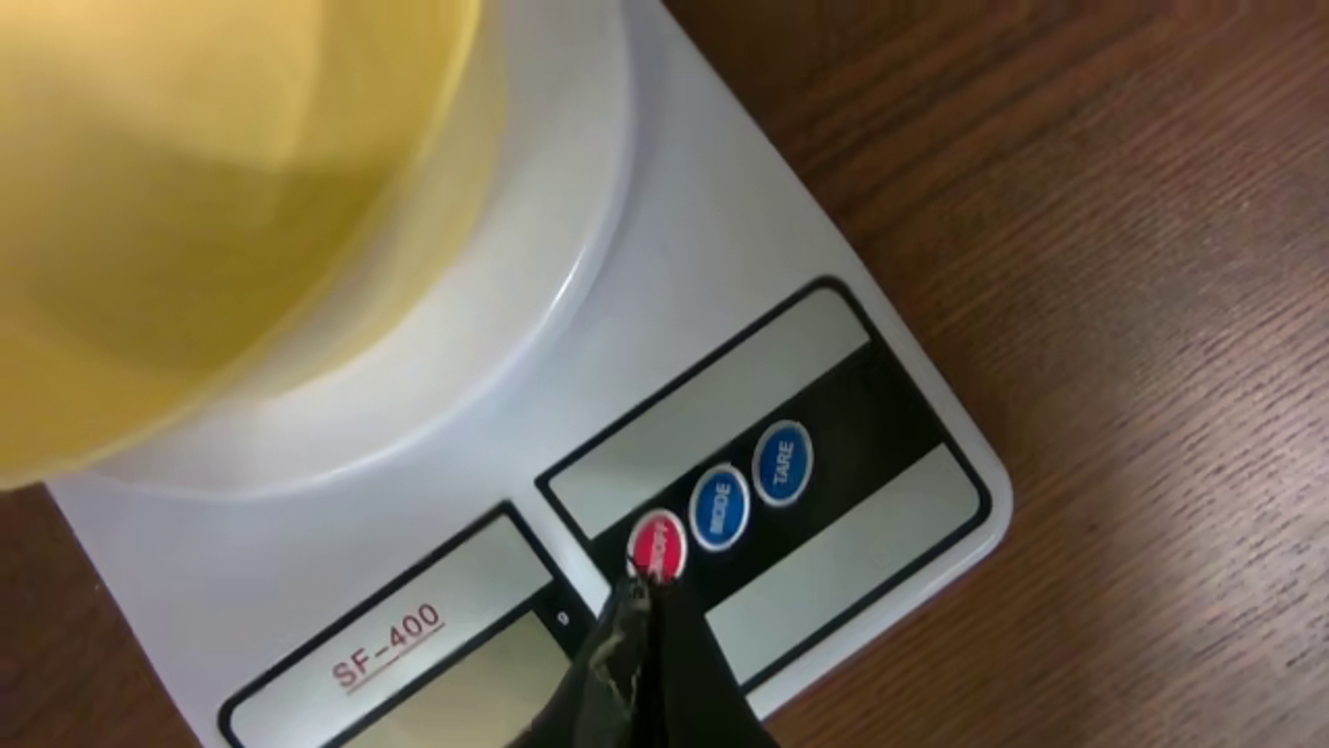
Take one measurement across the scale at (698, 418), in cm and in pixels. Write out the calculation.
Physical size ≈ 15.3 cm
Edges: (174, 700), (826, 220)
Apparent size = √((826 − 174)² + (700 − 220)²) = 810 px
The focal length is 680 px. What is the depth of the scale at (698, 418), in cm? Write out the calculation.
Distance from the camera = focal length × physical size / apparent size = 680 × 15.3 / 810 = 12.8 cm
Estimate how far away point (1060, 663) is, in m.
0.138
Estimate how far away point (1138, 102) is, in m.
0.149
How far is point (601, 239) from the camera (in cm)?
12.0
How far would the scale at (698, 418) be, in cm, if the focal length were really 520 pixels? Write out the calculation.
Distance from the camera = focal length × physical size / apparent size = 520 × 15.3 / 810 = 9.8 cm
